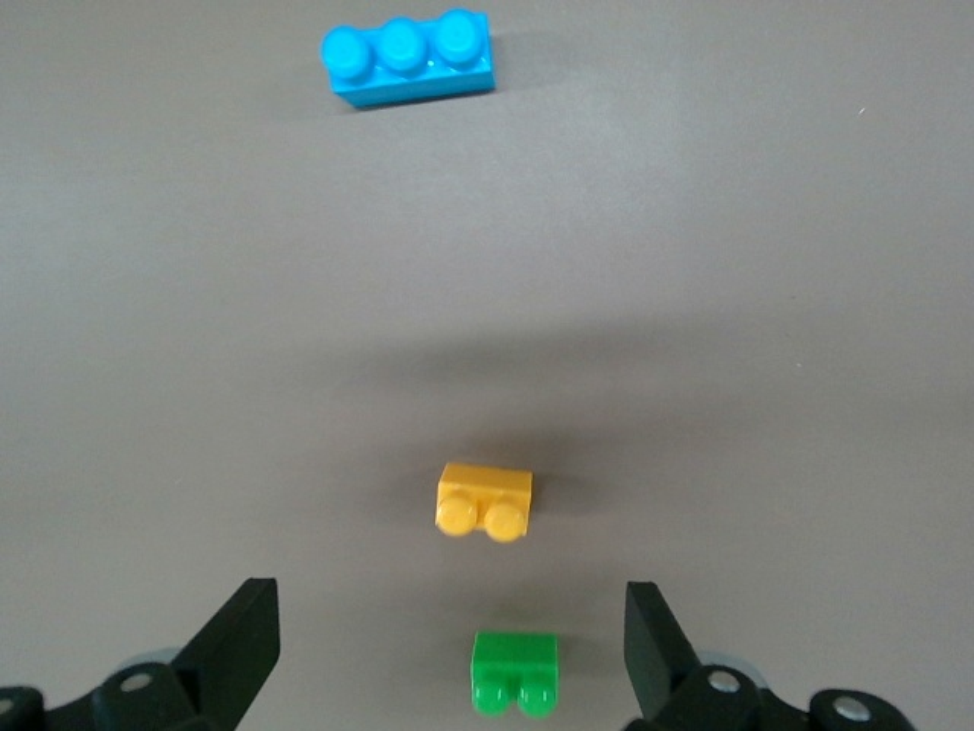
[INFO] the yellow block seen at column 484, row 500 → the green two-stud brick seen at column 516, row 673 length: 136 millimetres
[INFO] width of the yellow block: 62 millimetres
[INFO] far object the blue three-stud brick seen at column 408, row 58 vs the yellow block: The yellow block
